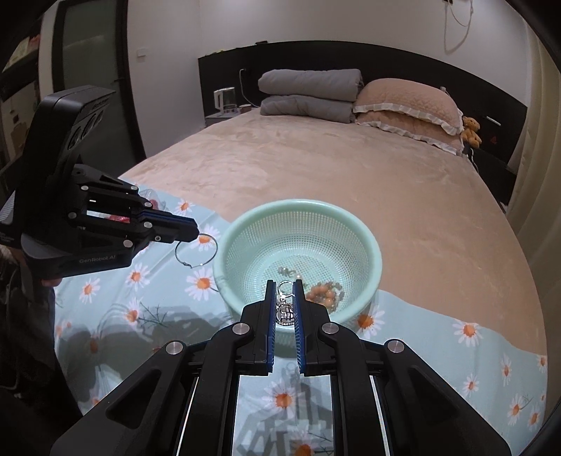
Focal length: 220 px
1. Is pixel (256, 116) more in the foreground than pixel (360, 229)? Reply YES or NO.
NO
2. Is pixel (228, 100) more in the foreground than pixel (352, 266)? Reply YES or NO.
NO
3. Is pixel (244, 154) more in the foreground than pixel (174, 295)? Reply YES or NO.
NO
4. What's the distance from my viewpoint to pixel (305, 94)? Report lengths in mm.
1106 millimetres
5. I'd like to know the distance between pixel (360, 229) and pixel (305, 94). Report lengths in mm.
1169 millimetres
